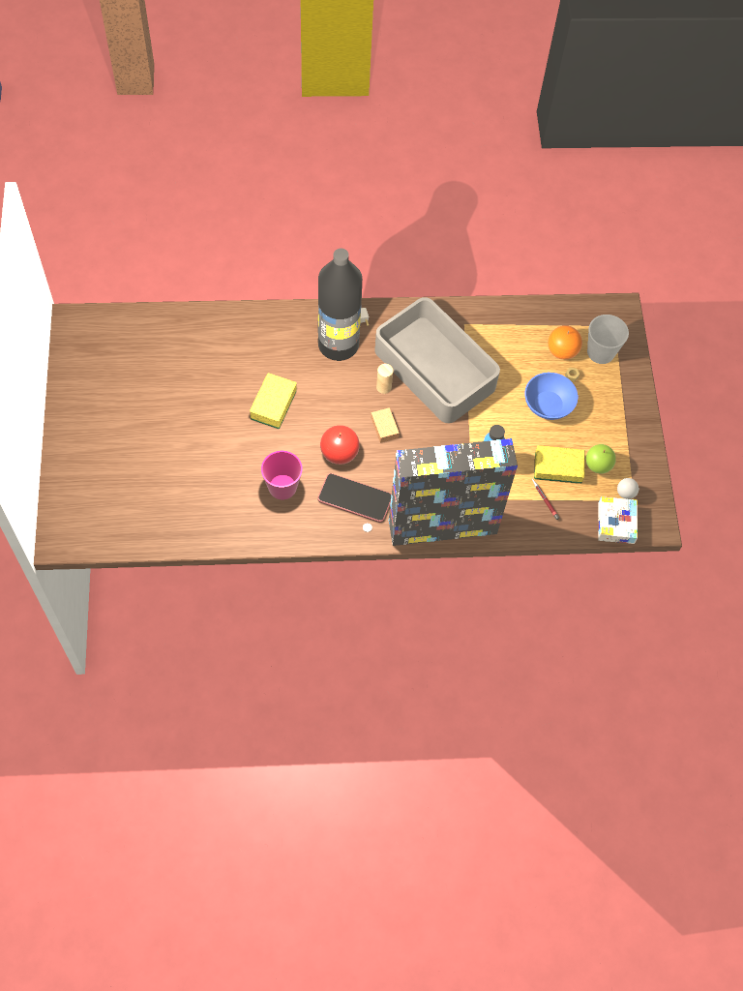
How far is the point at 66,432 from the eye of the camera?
264.9cm

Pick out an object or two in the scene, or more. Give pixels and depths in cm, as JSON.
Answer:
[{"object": "ball", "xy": [628, 488], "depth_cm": 259.3}, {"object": "bowl", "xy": [550, 396], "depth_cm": 272.5}]

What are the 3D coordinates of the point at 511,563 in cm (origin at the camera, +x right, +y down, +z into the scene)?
(35.1, 17.1, 324.5)

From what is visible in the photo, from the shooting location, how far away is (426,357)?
275.7 cm

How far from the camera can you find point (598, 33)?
345.3 cm

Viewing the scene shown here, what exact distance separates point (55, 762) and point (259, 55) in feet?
7.34

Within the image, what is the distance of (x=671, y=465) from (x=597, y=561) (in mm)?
353

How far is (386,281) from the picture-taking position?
361.6 cm

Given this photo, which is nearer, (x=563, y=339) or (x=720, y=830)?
(x=563, y=339)

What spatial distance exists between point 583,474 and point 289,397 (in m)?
0.62

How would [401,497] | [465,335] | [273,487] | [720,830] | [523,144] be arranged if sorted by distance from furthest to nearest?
1. [523,144]
2. [720,830]
3. [465,335]
4. [273,487]
5. [401,497]

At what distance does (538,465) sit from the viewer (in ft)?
8.59

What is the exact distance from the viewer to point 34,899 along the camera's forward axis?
2842 mm

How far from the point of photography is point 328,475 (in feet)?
8.59

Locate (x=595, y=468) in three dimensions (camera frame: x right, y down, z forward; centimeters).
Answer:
(45.4, -5.4, 261.9)

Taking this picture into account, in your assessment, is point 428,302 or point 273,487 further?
point 428,302

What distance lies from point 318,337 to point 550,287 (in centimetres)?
111.8

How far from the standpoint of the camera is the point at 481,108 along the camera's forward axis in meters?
3.91
